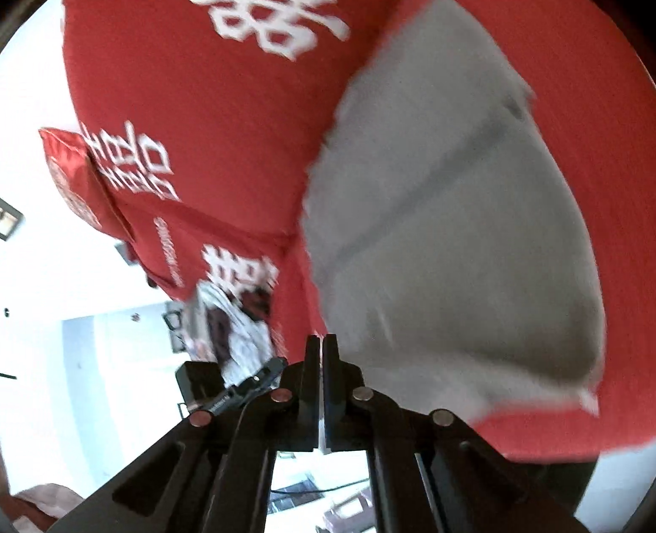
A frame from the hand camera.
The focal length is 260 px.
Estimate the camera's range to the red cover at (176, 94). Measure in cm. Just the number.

28.9

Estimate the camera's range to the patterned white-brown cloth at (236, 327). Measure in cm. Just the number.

98.3

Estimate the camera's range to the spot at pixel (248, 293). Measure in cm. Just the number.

97.5

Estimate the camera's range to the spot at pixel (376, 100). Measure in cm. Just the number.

25.8

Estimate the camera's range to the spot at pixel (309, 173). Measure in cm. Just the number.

50.0

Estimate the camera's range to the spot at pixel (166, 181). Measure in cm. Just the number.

45.9

